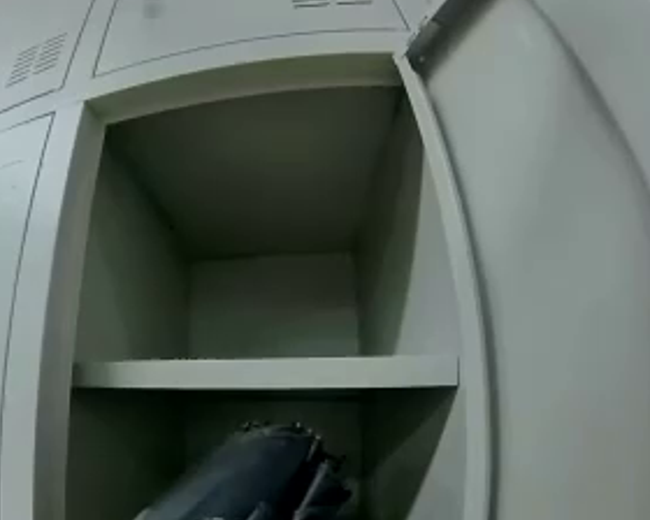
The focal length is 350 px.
Which object has the greater depth, the spot at pixel (400, 91) or the umbrella at pixel (242, 472)?
Answer:
The spot at pixel (400, 91).
I'm wondering how far the spot at pixel (94, 42) is from the umbrella at pixel (242, 472).
Answer:
15.3 inches.
Camera-wise, the spot at pixel (370, 328) or the spot at pixel (214, 381), which is closer?
Answer:
The spot at pixel (214, 381).
